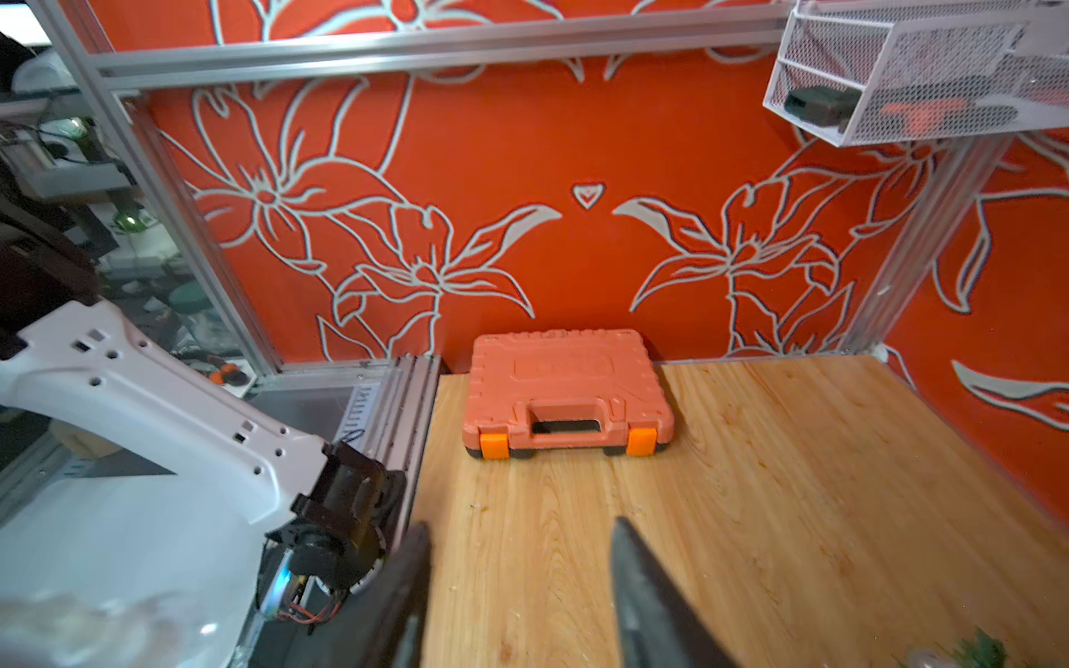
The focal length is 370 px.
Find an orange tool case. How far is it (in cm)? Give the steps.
Location: (562, 388)
Opposite edges: (469, 395), (663, 391)
Apparent size = √((663 − 469)² + (395 − 391)²) = 194 px
Real size ≈ 26.2 cm
Distance from the camera = focal length × real size ÷ apparent size = 370 × 26.2 ÷ 194 = 50.0 cm
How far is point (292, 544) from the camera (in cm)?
33.0
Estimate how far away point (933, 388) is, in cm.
55.0
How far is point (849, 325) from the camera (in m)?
0.650
